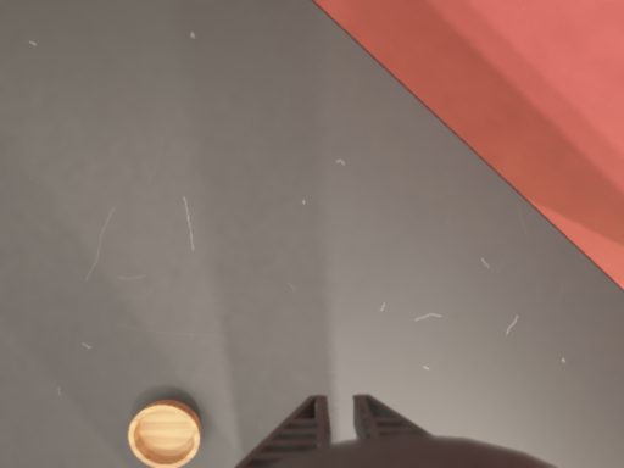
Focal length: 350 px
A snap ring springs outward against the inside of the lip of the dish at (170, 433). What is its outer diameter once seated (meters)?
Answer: 0.05
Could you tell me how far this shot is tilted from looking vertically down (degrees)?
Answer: 9
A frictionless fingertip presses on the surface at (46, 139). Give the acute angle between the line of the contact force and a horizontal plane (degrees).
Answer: 90
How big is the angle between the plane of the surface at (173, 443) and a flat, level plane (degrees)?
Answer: 0
